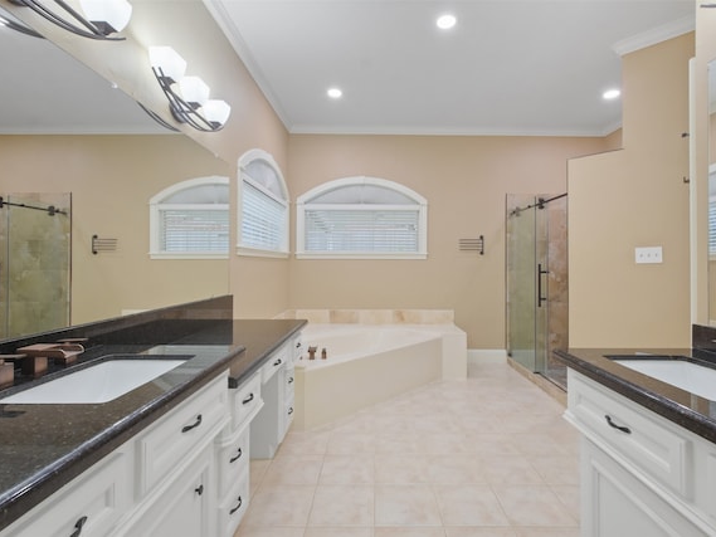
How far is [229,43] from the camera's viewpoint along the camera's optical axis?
277 centimetres

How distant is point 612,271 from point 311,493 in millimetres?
2639

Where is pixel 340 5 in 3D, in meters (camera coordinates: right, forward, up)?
(-0.11, 2.46, 1.71)

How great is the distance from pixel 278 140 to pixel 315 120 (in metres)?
0.52

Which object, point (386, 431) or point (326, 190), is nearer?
point (386, 431)

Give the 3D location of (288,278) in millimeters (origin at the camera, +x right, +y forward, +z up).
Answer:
(-827, 4607, -121)

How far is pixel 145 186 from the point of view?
67.3 inches

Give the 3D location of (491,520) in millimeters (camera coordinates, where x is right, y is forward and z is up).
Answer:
(629, 1742, -1180)

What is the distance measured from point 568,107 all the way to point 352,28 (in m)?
2.55

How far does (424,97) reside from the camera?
372 cm

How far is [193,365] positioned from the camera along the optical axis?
1.23 m

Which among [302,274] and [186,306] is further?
[302,274]

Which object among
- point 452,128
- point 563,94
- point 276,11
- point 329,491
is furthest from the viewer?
point 452,128

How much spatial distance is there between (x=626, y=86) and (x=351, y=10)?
7.16 feet

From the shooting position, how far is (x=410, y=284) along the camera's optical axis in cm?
460

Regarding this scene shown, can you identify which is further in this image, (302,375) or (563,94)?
(563,94)

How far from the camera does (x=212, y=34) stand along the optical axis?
8.23 feet

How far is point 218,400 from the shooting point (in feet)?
4.37

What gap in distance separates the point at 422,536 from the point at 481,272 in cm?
335

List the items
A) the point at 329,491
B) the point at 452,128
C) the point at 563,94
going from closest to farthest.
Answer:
the point at 329,491 → the point at 563,94 → the point at 452,128

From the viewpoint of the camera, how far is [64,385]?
3.75 ft

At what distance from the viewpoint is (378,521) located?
5.76ft

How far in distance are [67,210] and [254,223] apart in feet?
6.93
